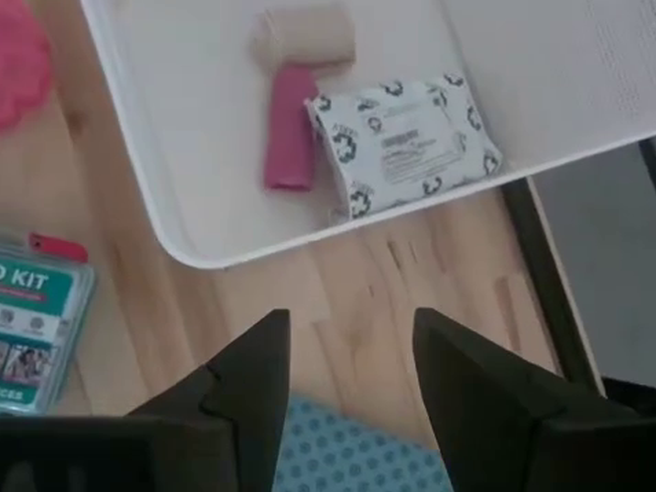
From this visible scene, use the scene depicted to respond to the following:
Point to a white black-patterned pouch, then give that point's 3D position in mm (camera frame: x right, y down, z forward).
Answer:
(405, 136), at (68, -97, 398)

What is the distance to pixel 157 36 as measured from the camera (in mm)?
407

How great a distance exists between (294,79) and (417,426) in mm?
353

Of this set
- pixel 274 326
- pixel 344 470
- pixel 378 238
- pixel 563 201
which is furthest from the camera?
pixel 563 201

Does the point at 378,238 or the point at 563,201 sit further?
the point at 563,201

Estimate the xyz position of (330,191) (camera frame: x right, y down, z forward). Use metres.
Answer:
(0.002, -0.053, 0.435)

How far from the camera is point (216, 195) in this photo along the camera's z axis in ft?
1.325

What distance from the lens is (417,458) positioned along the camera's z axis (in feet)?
1.267

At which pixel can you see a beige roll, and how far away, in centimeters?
(304, 33), 41.6 centimeters

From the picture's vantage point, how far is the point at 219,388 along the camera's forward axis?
0.065m

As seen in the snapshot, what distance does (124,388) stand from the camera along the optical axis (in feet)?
1.187

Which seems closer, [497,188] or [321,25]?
[321,25]

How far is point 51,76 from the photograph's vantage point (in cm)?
37.5

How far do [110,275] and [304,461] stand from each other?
22.7cm

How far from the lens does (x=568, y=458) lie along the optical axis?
0.053m

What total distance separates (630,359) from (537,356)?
141.0 centimetres

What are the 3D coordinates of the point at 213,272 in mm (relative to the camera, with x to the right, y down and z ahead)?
(-103, 24, 396)

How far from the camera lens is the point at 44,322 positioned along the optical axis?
310 mm

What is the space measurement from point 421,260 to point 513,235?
118mm
